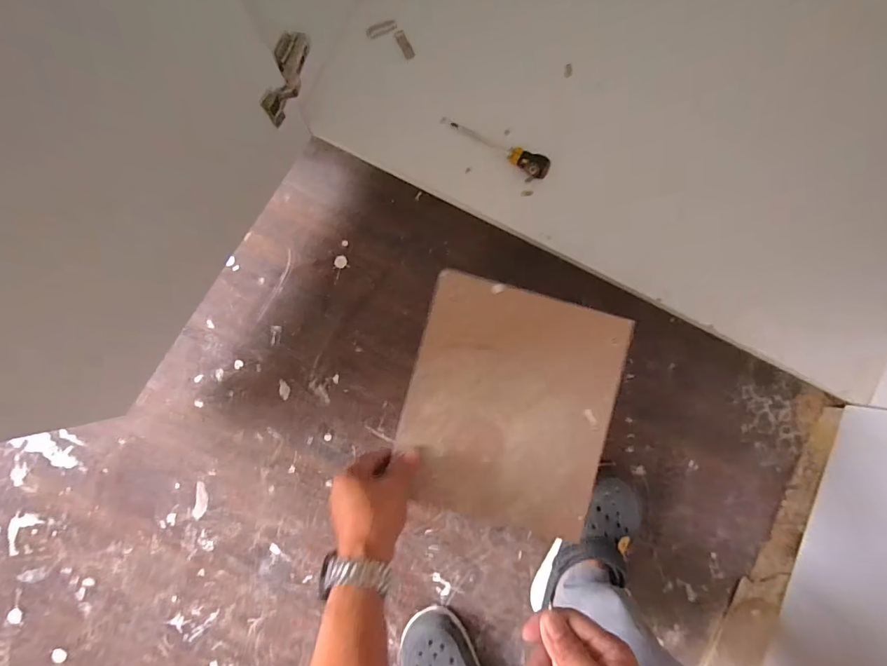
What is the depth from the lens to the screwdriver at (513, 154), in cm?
64.0
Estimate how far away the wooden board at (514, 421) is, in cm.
48.1
